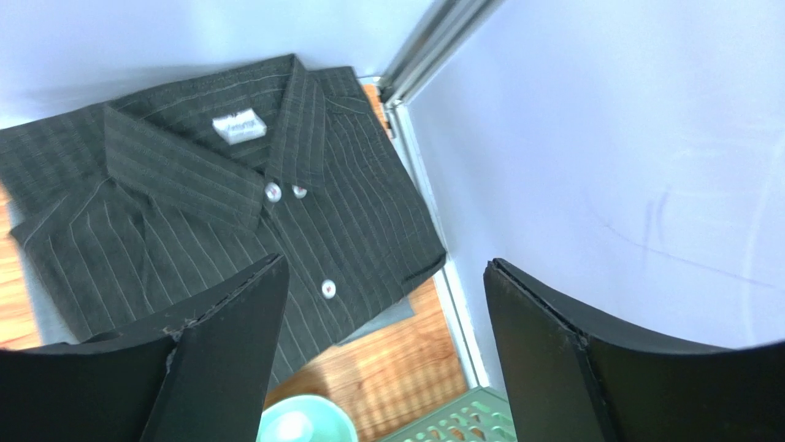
Operator: How big is the sideways gap from the hand to the black pinstriped long sleeve shirt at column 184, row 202, and which way?
[A] right by 15 cm [B] left by 15 cm
Robot: [B] left by 15 cm
Operator: what's the forward distance to the black pinstriped long sleeve shirt from the fingertips along the gripper's pointing direction
[A] 8 cm [B] 11 cm
Robot: [B] 11 cm
